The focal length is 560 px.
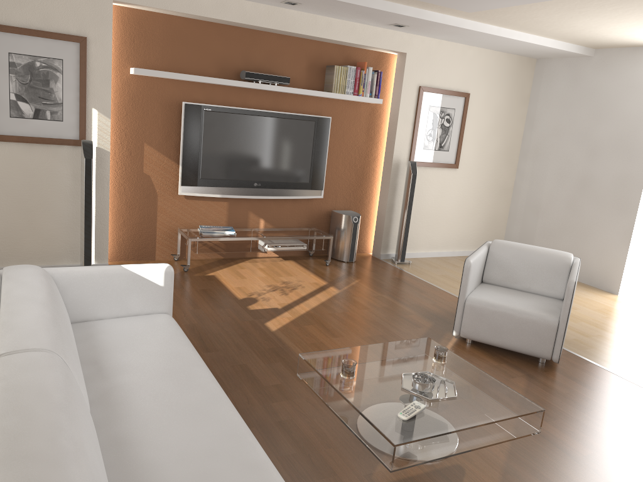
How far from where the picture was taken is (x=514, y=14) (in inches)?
190

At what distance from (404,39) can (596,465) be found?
458 cm

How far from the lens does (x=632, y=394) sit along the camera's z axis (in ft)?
12.0

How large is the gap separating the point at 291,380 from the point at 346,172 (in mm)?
3394

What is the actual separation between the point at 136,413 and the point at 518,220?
19.9ft

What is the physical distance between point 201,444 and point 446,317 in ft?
10.3

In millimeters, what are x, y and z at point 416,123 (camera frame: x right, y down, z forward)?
(1063, -1317, 6263)

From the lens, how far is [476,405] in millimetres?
2677

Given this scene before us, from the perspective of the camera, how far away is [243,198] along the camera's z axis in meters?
5.72

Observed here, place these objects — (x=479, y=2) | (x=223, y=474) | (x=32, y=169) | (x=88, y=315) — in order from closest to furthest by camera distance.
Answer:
(x=223, y=474) → (x=88, y=315) → (x=479, y=2) → (x=32, y=169)

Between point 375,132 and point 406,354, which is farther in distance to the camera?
point 375,132

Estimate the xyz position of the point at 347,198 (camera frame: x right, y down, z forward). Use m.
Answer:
(0.30, -0.49, 6.40)

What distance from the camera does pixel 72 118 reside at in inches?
183

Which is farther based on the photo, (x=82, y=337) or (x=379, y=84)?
(x=379, y=84)

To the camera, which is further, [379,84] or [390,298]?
[379,84]

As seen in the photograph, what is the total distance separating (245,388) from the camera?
3.21 m

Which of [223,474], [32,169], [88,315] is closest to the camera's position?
[223,474]

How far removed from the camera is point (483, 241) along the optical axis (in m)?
7.26

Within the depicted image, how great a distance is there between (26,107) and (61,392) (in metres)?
3.55

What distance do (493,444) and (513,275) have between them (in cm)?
214

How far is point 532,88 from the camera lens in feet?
22.9

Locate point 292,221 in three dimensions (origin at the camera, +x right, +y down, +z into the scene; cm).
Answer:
(-32, -22, 614)

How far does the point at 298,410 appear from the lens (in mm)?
3032
